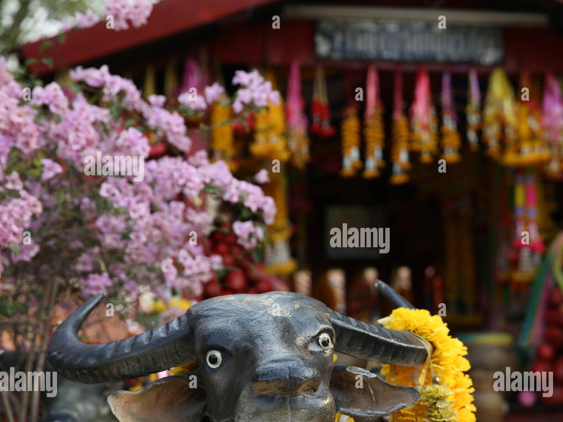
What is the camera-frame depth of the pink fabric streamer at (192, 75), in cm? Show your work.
Opposite edges: (192, 57), (188, 91)
Real span across the line of sight ≈ 30.1 cm
Span in the image = √((192 − 188)² + (91 − 57)²) = 34 px
Focal length ≈ 810 px
Distance from the camera = focal length × real span ÷ span in the image = 810 × 30.1 ÷ 34 = 717.1 cm
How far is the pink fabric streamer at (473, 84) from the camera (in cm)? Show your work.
Opposite edges: (474, 69), (474, 102)
Real span across the line of sight ≈ 30.4 cm
Span in the image = 102 − 69 = 33 px
Distance from the camera = focal length × real span ÷ span in the image = 810 × 30.4 ÷ 33 = 746.2 cm
